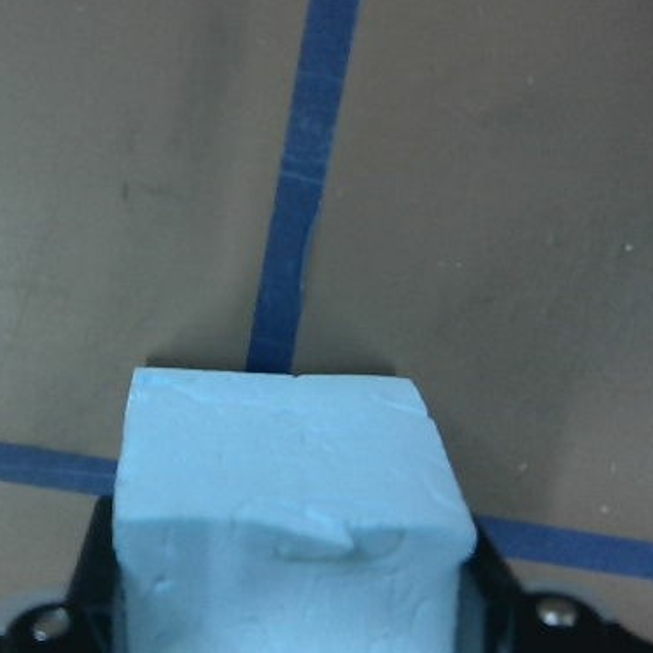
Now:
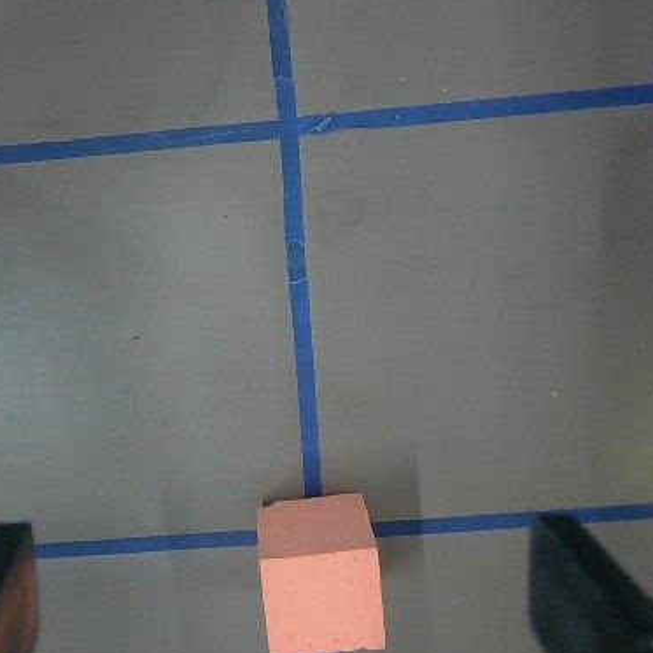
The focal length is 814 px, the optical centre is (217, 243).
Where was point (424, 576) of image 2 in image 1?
out of view
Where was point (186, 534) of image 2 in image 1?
out of view
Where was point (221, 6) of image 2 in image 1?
[162, 208]
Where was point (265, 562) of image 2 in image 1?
out of view
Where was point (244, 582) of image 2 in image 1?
out of view
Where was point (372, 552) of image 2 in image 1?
out of view
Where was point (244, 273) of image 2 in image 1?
out of view
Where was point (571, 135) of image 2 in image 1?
out of view
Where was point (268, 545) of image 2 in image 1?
out of view
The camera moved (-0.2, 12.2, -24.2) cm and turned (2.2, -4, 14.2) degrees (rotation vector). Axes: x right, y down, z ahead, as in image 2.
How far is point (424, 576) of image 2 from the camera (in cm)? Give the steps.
In image 1: out of view, so can't triangulate
Estimated depth ≈ 48.0 cm
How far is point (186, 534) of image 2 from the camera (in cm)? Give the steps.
In image 1: out of view, so can't triangulate
Estimated depth ≈ 48.1 cm
